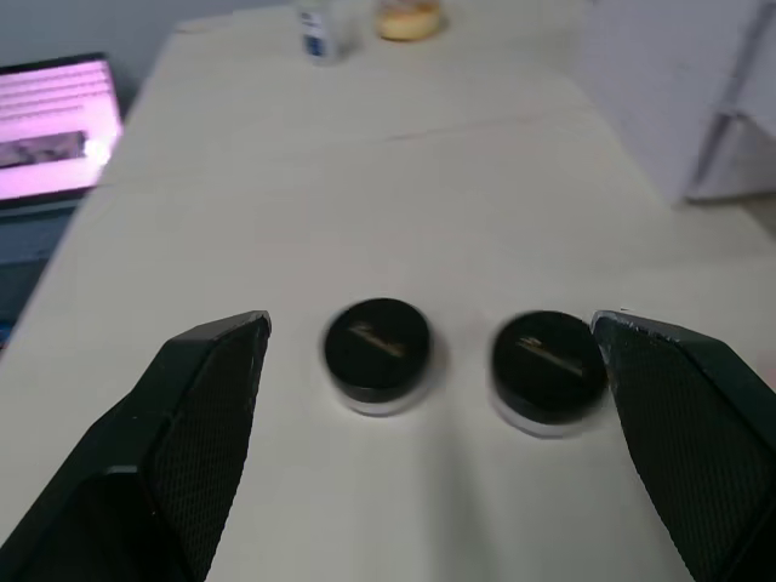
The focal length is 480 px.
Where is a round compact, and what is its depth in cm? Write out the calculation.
Location: (378, 340)
Edge pixels: (377, 298), (377, 415)
Size in the image = 415 - 298 = 117 px
Actual size ≈ 5.5 cm
Depth = focal length · actual size / size in the image = 480 · 5.5 / 117 = 22.6 cm
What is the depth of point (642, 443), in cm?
8.2
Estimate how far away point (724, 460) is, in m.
0.063
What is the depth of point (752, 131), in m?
0.258
